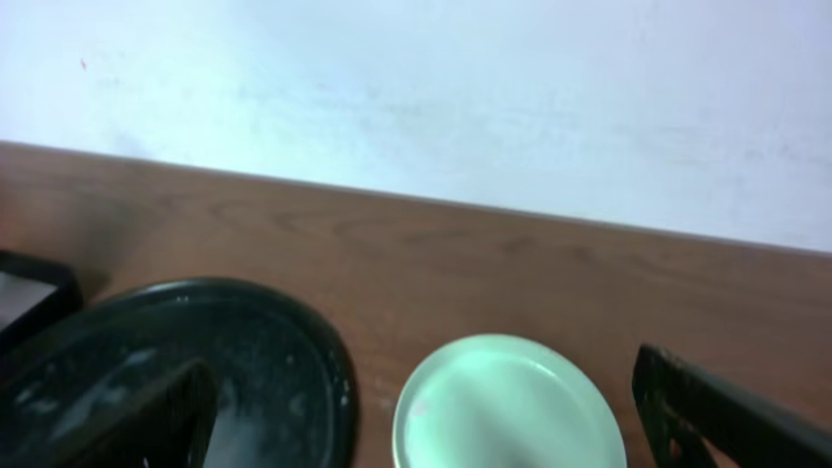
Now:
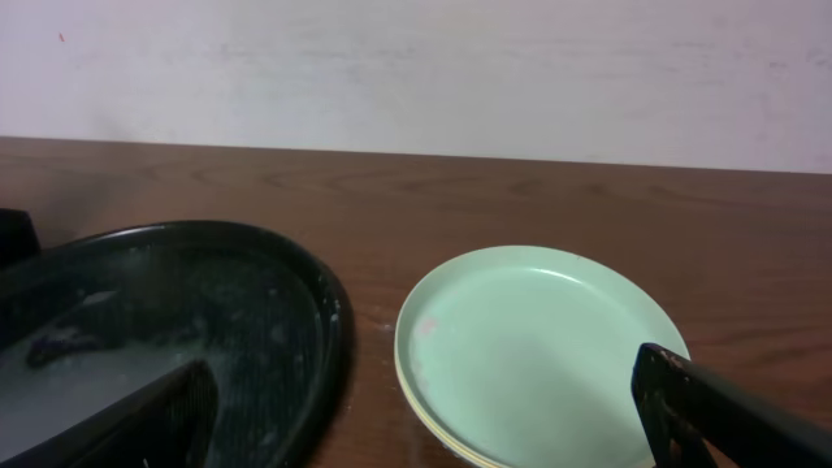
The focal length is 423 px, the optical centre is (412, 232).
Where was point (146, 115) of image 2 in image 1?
[163, 138]
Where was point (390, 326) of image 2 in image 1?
[390, 404]
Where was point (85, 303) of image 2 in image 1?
[129, 362]
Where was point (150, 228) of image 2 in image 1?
[179, 283]
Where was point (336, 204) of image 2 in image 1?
[344, 256]
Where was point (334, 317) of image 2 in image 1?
[344, 400]
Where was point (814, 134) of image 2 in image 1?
[783, 213]
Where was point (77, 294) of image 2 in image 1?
[121, 351]
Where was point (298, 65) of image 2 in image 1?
[311, 111]
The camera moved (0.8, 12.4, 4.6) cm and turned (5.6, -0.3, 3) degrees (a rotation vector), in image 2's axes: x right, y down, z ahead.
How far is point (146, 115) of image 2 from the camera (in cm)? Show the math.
Same point in image 1: (163, 138)
Lens distortion: small
With the camera's turn undone = (163, 138) rotated by (-5.6, 0.3, -3) degrees = (166, 194)
Shift in y = 194 - 115 = 79 px
Pixels from centre = 194 - 232 = -38 px
Depth = (focal length · move down - pixels from centre · move ahead) / shift = (423 · 12.4 - (-38) · 4.6) / 79 = (5245.2 - (-174.8)) / 79 = 5420 / 79 = 68.6 cm
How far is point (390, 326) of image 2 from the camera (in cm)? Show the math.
Same point in image 1: (390, 404)
Lens distortion: small
With the camera's turn undone = (390, 404) rotated by (-5.6, 0.3, -3) degrees = (402, 455)
Shift in y = 455 - 326 = 129 px
Pixels from centre = 455 - 232 = 223 px
Depth = (focal length · move down - pixels from centre · move ahead) / shift = (423 · 12.4 - 223 · 4.6) / 129 = (5245.2 - 1025.8) / 129 = 4219.4 / 129 = 32.7 cm
